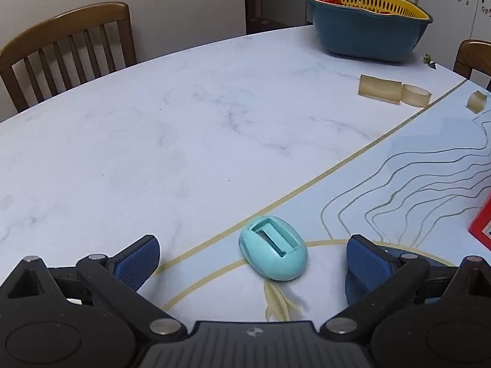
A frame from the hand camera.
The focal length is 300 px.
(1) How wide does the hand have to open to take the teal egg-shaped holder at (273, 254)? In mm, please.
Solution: 38
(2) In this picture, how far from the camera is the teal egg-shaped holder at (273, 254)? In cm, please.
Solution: 14.6
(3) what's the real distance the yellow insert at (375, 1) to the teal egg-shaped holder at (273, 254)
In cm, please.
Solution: 46.1
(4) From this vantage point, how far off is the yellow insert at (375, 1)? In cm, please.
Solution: 41.7
